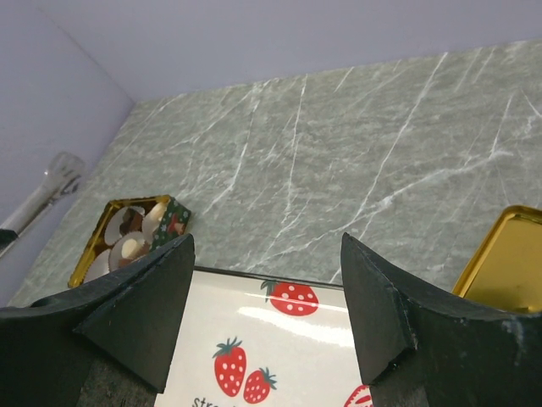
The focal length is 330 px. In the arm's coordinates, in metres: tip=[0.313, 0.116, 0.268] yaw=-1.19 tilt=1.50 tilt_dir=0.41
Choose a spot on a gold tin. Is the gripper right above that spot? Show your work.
Gold tin: pixel (501, 279)
Spot straight below the gripper: (388, 352)
Error right in the image ≈ 0.120 m
Error up in the image ≈ 0.055 m
Image right, in the arm's axes = (cos(yaw), sin(yaw)) = (cos(-1.19), sin(-1.19)) = (0.372, -0.928)
Image up, in the arm's axes = (-sin(yaw), cos(yaw)) = (0.928, 0.372)
Move = error right * image right + error up * image up = 0.120 * (0.372, -0.928) + 0.055 * (0.928, 0.372) = (0.096, -0.091) m
New position = tip + move = (0.313, 0.116) + (0.096, -0.091) = (0.409, 0.025) m
Distance to move = sqrt(0.096^2 + (-0.091)^2) = 0.132 m
Lined up (within 0.02 m)? 0.132 >= 0.02, so no
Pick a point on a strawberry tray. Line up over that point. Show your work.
Strawberry tray: pixel (262, 342)
Spot straight below the gripper: (388, 352)
Error right in the image ≈ -0.143 m
Error up in the image ≈ 0.022 m
Image right, in the arm's axes = (cos(yaw), sin(yaw)) = (cos(-1.19), sin(-1.19)) = (0.372, -0.928)
Image up, in the arm's axes = (-sin(yaw), cos(yaw)) = (0.928, 0.372)
Move = error right * image right + error up * image up = -0.143 * (0.372, -0.928) + 0.022 * (0.928, 0.372) = (-0.033, 0.141) m
New position = tip + move = (0.313, 0.116) + (-0.033, 0.141) = (0.280, 0.257) m
Distance to move = sqrt((-0.033)^2 + 0.141^2) = 0.145 m
Lined up before the move (within 0.02 m)? 0.145 >= 0.02, so no
